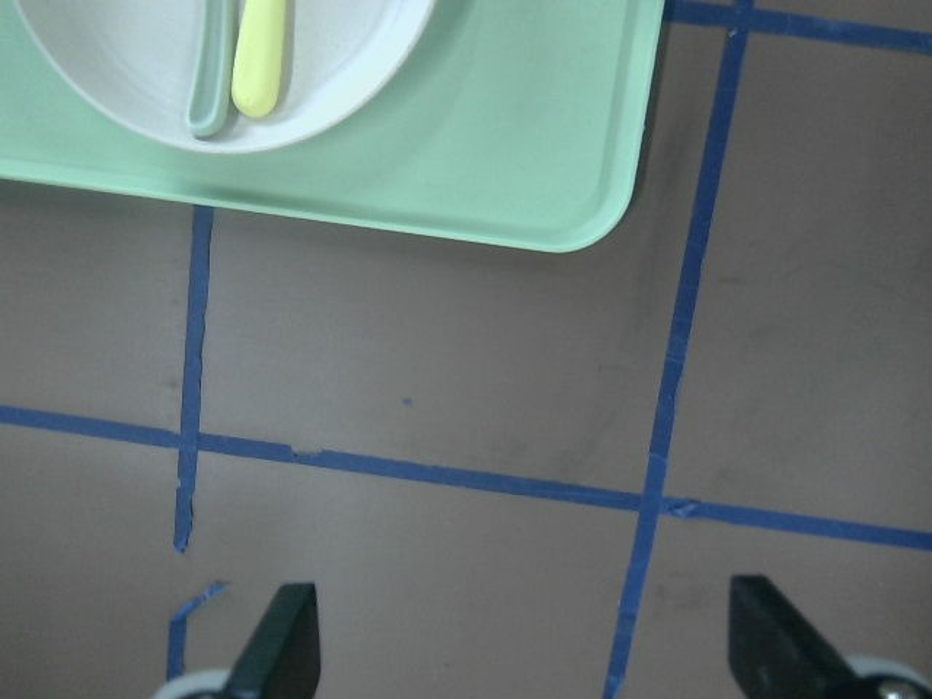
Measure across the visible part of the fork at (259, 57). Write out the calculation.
Real size ≈ 2.2 cm
Endpoints: (236, 54), (285, 61)
Size in pixels = √((285 − 236)² + (61 − 54)²) = 49 px
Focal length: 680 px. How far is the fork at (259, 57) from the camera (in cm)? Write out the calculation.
Depth = focal length × real size / size in pixels = 680 × 2.2 / 49 = 30.5 cm
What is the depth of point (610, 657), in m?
0.369
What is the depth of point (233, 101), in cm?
31.0
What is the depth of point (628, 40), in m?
0.311
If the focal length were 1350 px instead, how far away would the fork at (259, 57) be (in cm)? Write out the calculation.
Depth = focal length × real size / size in pixels = 1350 × 2.2 / 49 = 60.6 cm
